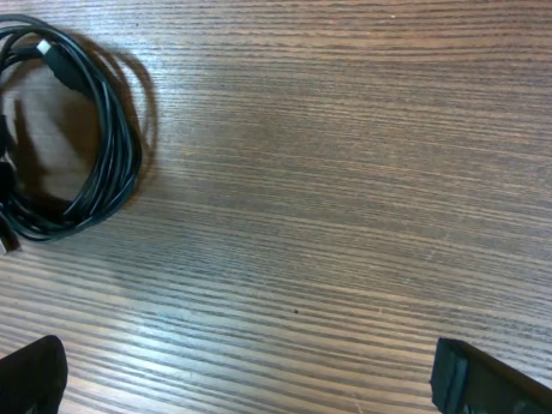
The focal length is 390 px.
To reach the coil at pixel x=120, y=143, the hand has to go left.
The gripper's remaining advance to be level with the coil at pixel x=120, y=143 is 15.6 cm.
